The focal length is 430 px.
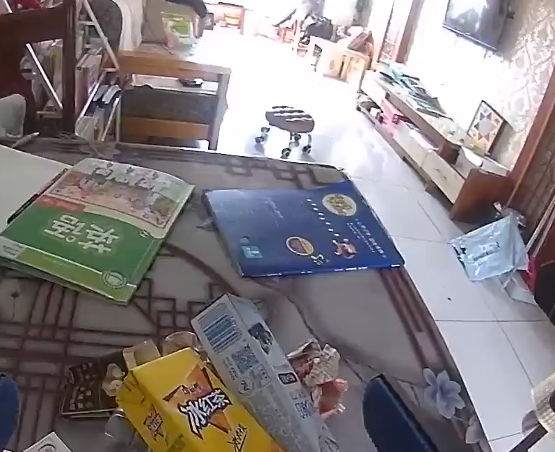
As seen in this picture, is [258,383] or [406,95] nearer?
[258,383]

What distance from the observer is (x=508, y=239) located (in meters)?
2.14

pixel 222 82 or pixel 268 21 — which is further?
pixel 268 21

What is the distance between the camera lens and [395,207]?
8.263 ft

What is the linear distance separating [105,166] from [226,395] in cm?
44.9

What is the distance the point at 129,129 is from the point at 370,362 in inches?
74.88

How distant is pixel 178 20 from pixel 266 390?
3.29 m

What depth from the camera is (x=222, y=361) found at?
295 millimetres

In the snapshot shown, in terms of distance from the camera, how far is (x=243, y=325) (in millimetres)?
299

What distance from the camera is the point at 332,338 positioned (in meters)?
0.46

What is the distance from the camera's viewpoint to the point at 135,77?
6.777 ft

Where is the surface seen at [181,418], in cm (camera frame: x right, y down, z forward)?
(-5.4, 11.3, 22.9)

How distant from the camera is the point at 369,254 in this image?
0.59 m

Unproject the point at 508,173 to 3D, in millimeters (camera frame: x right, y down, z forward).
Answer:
(1517, -359, 2475)

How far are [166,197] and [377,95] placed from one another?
3.38 meters

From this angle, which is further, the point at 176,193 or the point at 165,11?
the point at 165,11

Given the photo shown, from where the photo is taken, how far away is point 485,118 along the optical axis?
2.77 metres

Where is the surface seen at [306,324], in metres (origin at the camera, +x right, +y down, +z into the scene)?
(0.034, 0.108, 0.463)

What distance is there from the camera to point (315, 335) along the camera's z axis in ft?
1.48

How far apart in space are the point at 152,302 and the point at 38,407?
16.7cm

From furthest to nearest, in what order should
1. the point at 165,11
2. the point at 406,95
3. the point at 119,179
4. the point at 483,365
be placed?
the point at 406,95
the point at 165,11
the point at 483,365
the point at 119,179

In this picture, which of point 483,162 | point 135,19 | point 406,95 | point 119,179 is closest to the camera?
point 119,179

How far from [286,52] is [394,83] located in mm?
1788
